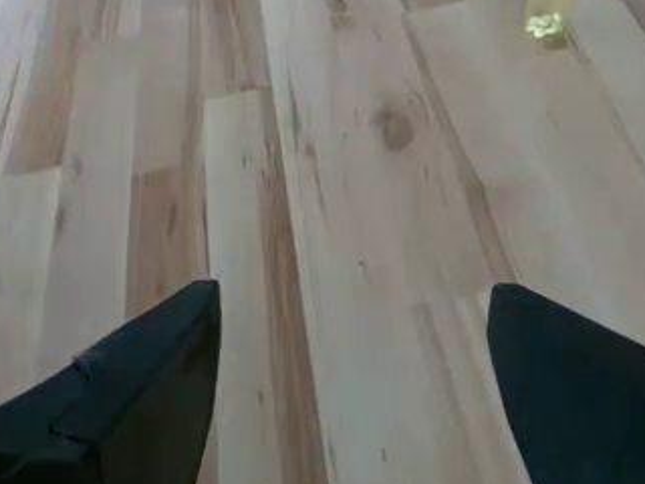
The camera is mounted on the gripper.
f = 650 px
depth of the point at (404, 414) ... 27.7 centimetres
depth of the point at (97, 392) ... 6.8 centimetres
depth to the point at (500, 249) ... 31.3 centimetres
